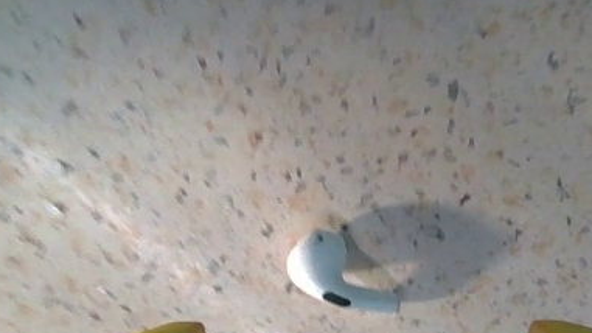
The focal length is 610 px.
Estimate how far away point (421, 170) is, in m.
0.160
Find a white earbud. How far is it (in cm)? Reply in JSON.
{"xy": [316, 260], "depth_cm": 15.3}
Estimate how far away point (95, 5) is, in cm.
14.8
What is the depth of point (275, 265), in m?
0.164
